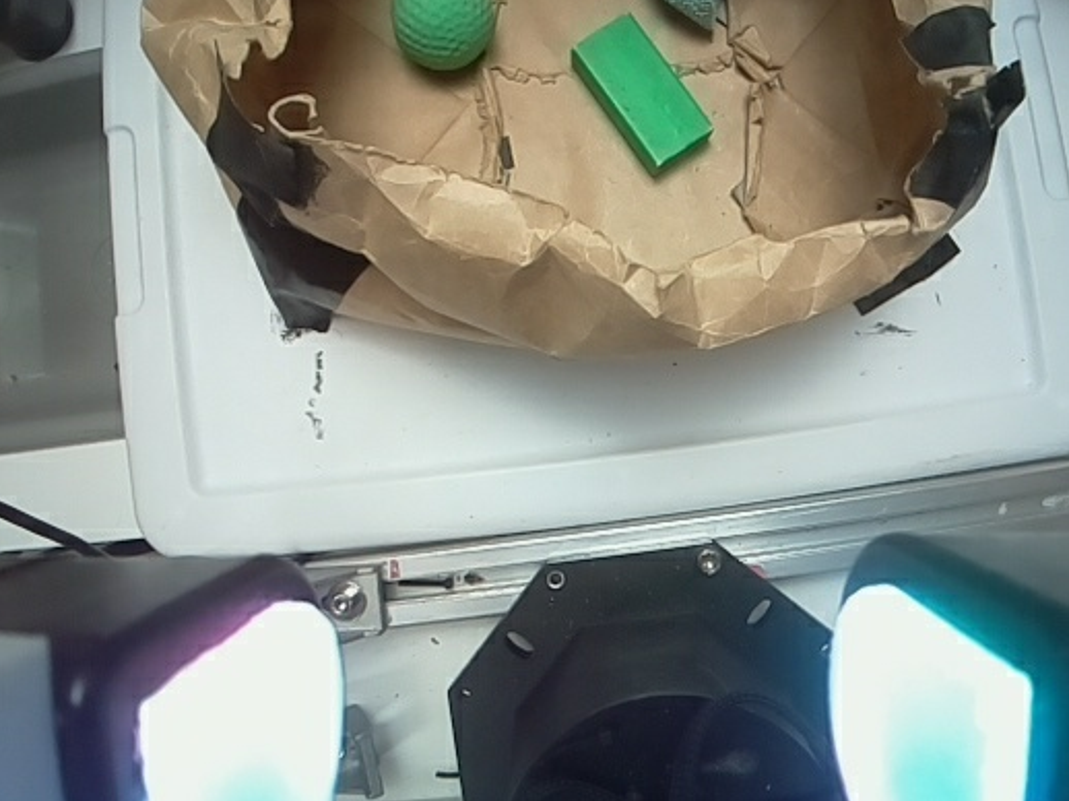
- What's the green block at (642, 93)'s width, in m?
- 0.033 meters.
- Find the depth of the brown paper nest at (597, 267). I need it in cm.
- 16.4 centimeters.
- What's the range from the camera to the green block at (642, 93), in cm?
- 27.4 centimeters.
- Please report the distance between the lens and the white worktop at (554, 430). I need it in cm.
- 27.9 centimeters.
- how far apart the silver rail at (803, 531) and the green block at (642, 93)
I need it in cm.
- 18.9 centimeters.
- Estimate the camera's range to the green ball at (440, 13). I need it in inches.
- 10.1 inches.
